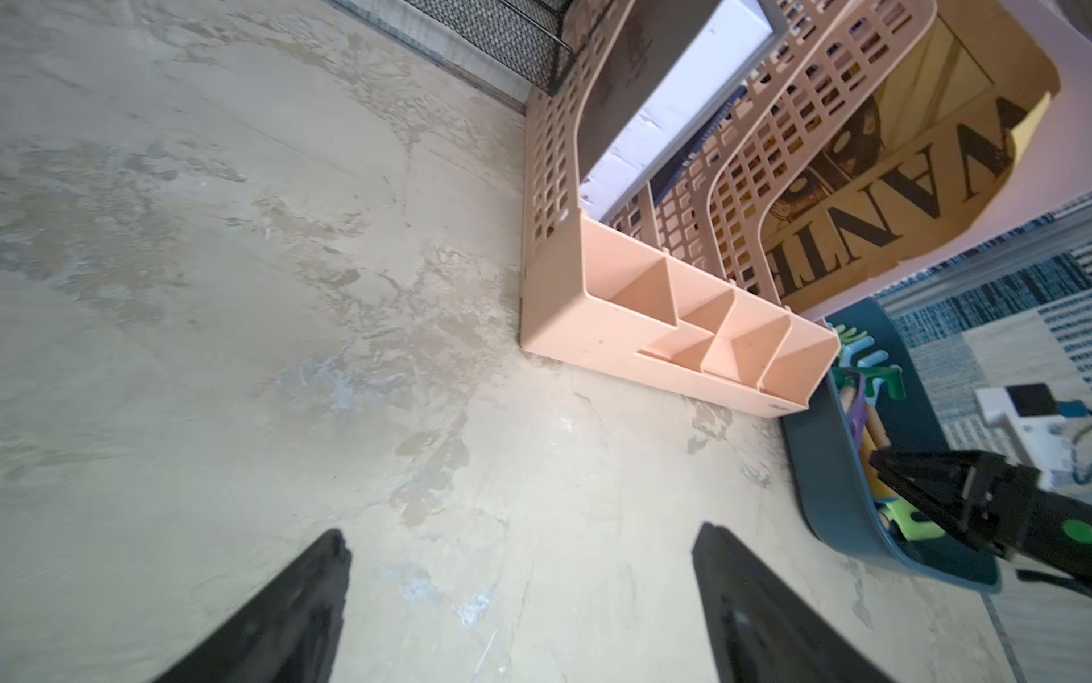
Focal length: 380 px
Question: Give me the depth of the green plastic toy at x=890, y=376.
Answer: The camera is 48.8 cm from the green plastic toy at x=890, y=376.

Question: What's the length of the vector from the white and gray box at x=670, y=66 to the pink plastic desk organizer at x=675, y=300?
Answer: Approximately 17.1 cm.

